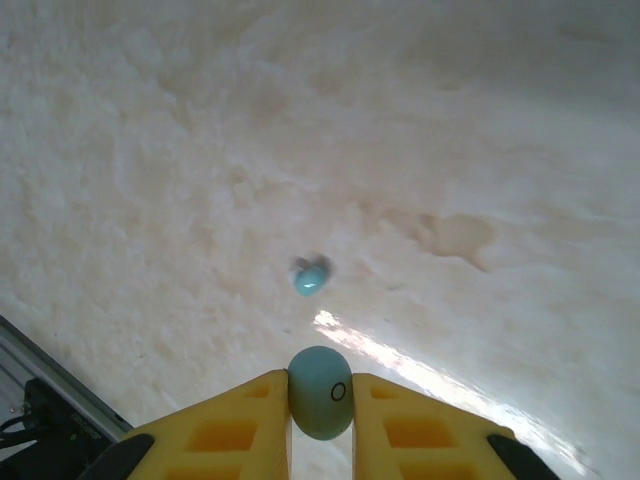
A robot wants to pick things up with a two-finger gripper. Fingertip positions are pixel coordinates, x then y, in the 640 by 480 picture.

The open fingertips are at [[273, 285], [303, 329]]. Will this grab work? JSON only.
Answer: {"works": false, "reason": "misses"}

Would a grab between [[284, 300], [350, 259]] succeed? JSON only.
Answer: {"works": true}

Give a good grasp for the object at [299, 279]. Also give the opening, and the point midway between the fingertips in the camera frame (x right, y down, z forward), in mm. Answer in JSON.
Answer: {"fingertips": [[297, 256], [332, 302]], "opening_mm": 37, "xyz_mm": [-4, 22, 248]}

